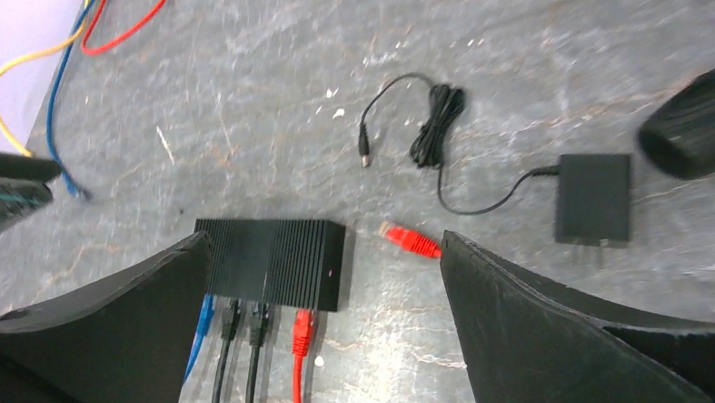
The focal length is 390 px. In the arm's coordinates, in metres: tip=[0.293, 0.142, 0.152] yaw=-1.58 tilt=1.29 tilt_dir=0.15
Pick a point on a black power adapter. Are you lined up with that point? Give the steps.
Black power adapter: at (593, 193)
Going straight down, the gripper lands at: (427, 285)
Gap right in the picture ≈ 0.103 m
Gap up in the picture ≈ 0.038 m
Picture right, in the arm's axes = (cos(yaw), sin(yaw)) = (cos(-1.58), sin(-1.58)) = (-0.009, -1.000)
Picture up, in the arm's axes = (-sin(yaw), cos(yaw)) = (1.000, -0.009)
Move = gap right × picture right + gap up × picture up = 0.103 × (-0.009, -1.000) + 0.038 × (1.000, -0.009) = (0.037, -0.103) m
New position = tip + move = (0.293, 0.142) + (0.037, -0.103) = (0.330, 0.039) m
Length of the move = √(0.037² + (-0.103)²) = 0.109 m
Lined up (within 0.02 m)? 0.109 ≥ 0.02, so no
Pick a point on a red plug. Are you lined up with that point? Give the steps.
Red plug: at (413, 243)
Going straight down, the gripper lands at: (427, 285)
Gap right in the picture ≈ -0.004 m
Gap up in the picture ≈ 0.027 m
Picture right, in the arm's axes = (cos(yaw), sin(yaw)) = (cos(-1.58), sin(-1.58)) = (-0.009, -1.000)
Picture up, in the arm's axes = (-sin(yaw), cos(yaw)) = (1.000, -0.009)
Move = gap right × picture right + gap up × picture up = -0.004 × (-0.009, -1.000) + 0.027 × (1.000, -0.009) = (0.027, 0.004) m
New position = tip + move = (0.293, 0.142) + (0.027, 0.004) = (0.320, 0.146) m
Length of the move = √(0.027² + 0.004²) = 0.027 m
Lined up (within 0.02 m)? 0.027 ≥ 0.02, so no
